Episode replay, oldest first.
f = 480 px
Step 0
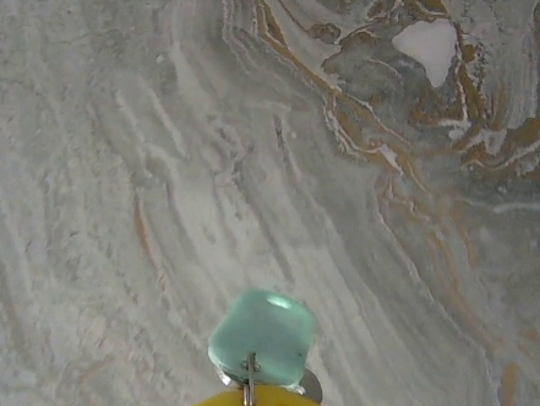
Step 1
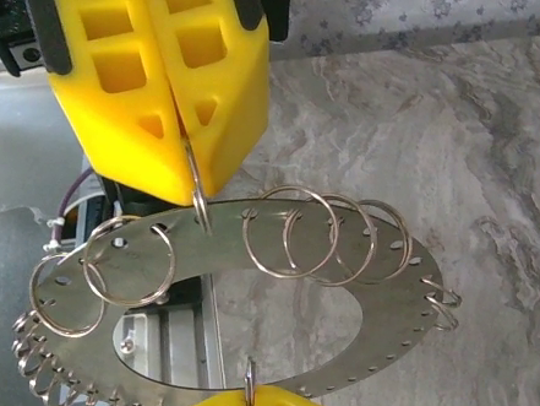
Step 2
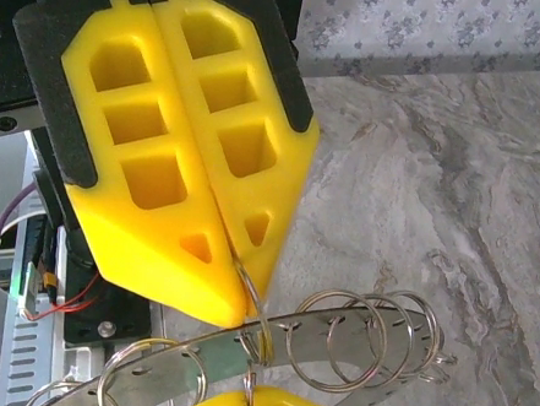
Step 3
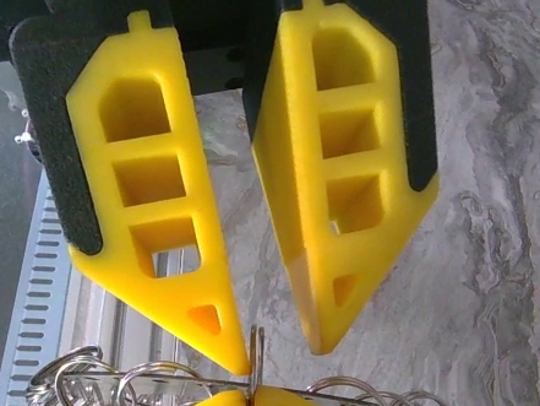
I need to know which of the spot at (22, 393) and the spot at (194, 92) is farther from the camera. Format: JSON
{"result": "spot at (22, 393)"}
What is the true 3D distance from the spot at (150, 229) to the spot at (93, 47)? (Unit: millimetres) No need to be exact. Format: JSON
{"result_mm": 31}
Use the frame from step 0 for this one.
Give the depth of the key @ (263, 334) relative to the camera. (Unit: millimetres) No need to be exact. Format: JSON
{"result_mm": 101}
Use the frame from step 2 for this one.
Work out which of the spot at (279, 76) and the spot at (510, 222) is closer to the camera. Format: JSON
{"result": "spot at (279, 76)"}
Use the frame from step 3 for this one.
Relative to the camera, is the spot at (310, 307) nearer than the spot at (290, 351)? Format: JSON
{"result": true}
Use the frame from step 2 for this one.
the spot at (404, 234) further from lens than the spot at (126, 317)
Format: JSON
{"result": true}
